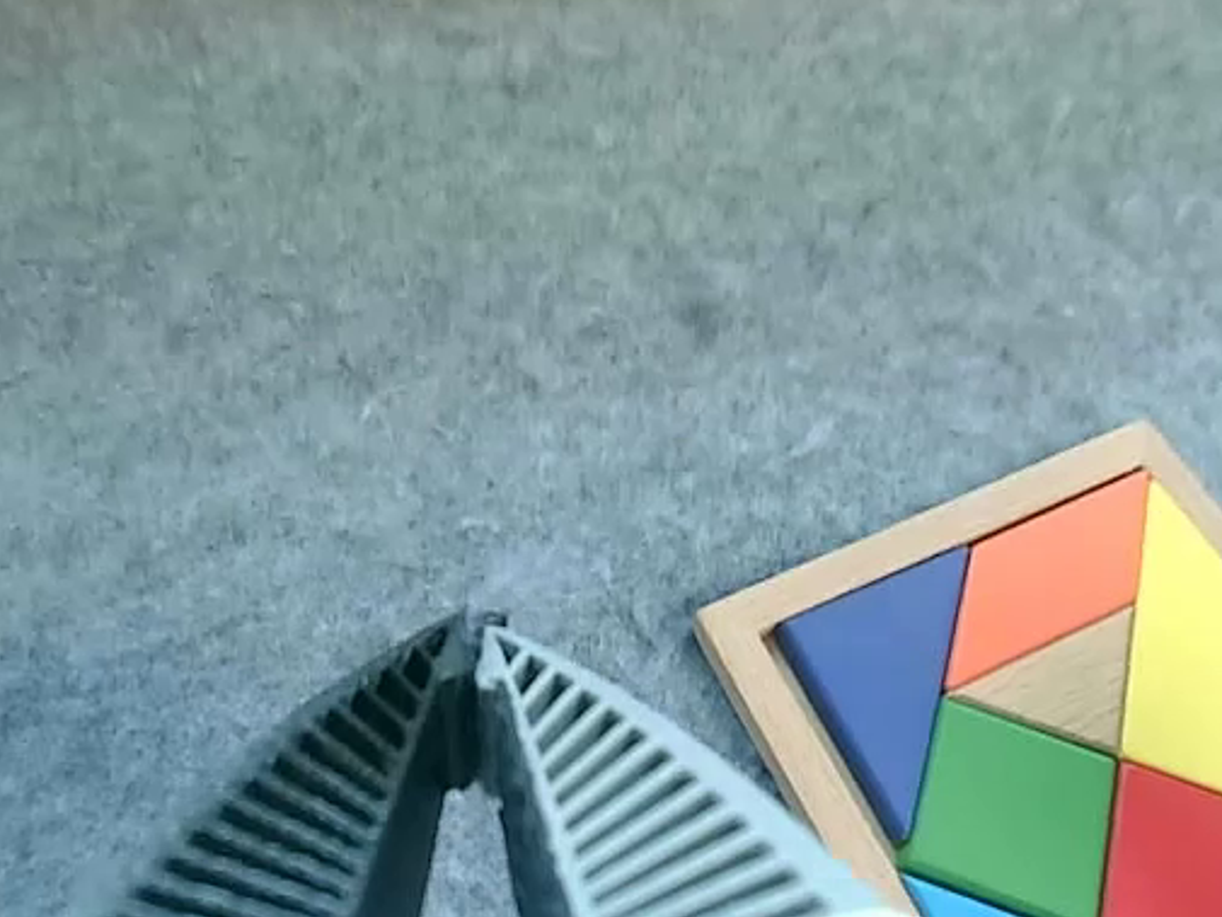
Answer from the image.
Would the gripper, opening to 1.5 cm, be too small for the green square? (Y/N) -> Y.
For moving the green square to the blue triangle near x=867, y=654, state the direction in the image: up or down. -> Up.
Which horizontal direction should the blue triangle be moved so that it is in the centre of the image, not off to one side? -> Left.
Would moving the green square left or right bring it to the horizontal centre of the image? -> Left.
